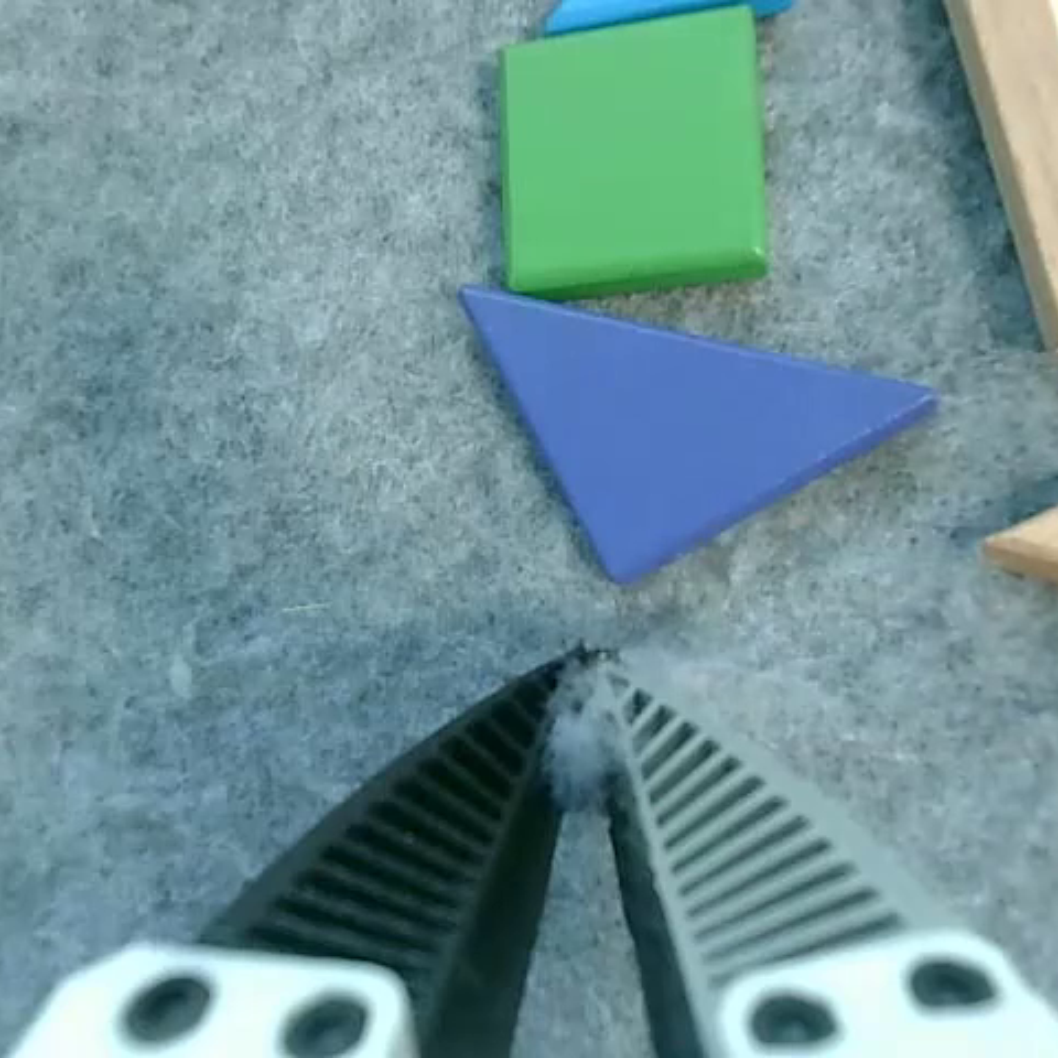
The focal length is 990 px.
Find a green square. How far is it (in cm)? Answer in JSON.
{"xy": [631, 122], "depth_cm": 13.1}
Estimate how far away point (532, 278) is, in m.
0.132
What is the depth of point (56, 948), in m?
0.146
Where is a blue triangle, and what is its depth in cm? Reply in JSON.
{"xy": [671, 435], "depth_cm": 12.7}
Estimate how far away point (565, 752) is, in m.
0.115
